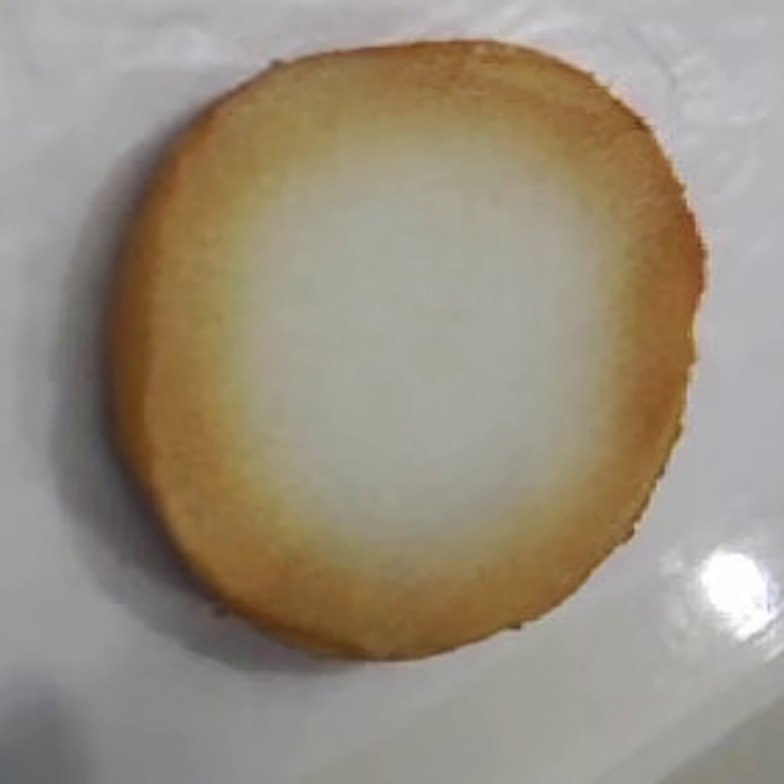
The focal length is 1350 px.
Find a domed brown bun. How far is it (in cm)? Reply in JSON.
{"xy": [414, 270], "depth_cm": 21.5}
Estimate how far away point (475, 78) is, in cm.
21.4
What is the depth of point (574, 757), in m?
0.245
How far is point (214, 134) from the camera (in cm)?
19.7
